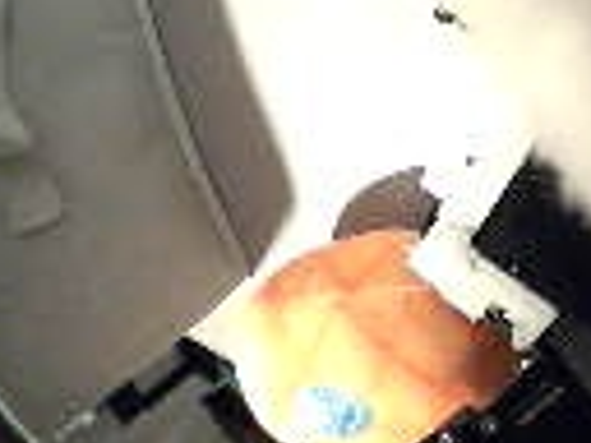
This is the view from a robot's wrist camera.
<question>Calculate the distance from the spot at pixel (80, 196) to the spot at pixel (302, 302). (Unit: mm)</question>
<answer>Roughly 128 millimeters</answer>
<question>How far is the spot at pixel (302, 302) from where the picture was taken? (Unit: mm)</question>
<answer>Roughly 112 millimeters</answer>
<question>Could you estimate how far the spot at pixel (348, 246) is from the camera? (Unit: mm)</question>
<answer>Roughly 122 millimeters</answer>
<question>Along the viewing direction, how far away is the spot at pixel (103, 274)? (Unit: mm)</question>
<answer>Roughly 176 millimeters</answer>
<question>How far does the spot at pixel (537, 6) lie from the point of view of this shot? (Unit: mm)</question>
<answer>Roughly 75 millimeters</answer>
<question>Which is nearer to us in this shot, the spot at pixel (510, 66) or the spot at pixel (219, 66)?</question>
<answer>The spot at pixel (510, 66)</answer>
